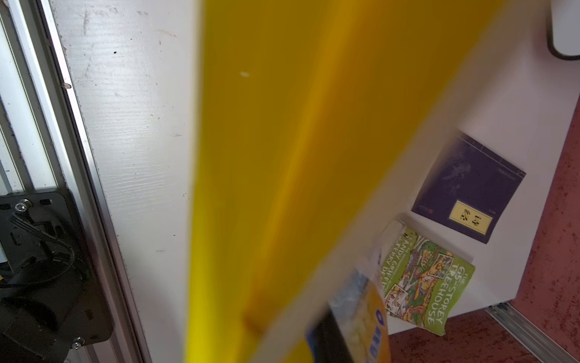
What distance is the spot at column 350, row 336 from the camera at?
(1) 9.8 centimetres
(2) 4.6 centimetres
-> 1
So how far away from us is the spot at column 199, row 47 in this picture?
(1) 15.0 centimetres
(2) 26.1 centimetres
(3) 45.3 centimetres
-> 2
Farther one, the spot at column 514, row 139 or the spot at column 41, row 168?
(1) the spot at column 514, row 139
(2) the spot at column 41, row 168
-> 1
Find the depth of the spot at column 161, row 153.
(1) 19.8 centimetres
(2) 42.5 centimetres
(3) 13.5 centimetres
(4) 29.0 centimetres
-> 4
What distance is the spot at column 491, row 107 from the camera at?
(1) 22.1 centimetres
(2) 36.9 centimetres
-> 2
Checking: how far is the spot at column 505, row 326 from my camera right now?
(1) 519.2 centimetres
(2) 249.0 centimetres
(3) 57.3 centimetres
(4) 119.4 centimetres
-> 3
